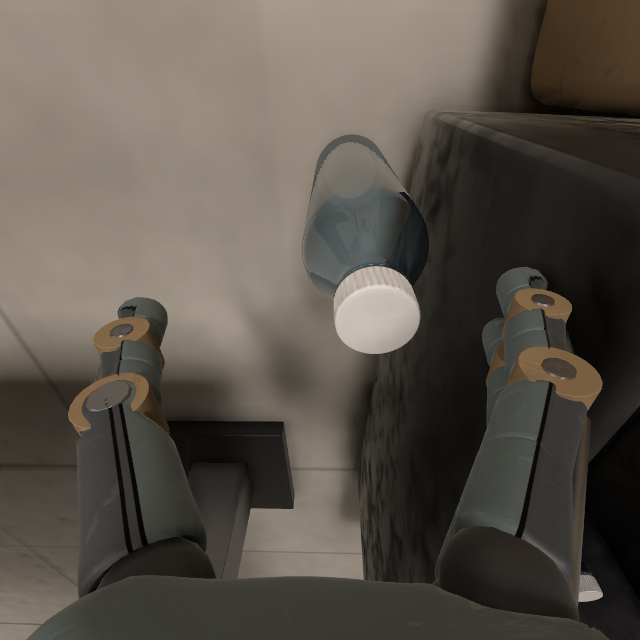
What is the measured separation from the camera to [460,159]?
21.9 cm

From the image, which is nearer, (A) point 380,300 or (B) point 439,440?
(A) point 380,300

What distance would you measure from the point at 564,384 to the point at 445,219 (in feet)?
0.655

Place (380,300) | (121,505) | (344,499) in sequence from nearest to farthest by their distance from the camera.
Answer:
(121,505) < (380,300) < (344,499)

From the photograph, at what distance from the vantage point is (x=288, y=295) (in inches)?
17.01

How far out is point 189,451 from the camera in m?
0.590

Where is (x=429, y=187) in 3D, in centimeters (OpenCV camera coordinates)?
(9.2, -11.1, 28.2)

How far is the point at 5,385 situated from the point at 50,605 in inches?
50.70

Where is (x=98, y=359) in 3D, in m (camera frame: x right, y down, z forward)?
(-0.334, 0.060, 0.509)

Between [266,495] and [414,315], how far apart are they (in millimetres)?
661

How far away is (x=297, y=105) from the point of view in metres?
0.311

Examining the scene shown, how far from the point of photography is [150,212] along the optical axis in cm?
37.4

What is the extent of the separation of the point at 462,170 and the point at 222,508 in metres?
0.572

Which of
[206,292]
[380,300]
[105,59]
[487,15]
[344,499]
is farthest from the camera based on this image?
[344,499]

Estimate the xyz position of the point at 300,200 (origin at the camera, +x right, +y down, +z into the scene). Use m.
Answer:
(-0.021, -0.128, 0.362)

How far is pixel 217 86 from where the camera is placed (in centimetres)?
30.5

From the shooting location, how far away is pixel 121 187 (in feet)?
1.180

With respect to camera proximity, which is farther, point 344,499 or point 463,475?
point 344,499

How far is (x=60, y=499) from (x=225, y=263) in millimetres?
769

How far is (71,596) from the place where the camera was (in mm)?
1185

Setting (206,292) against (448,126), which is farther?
(206,292)

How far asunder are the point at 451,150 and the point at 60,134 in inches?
14.42

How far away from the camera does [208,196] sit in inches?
14.26
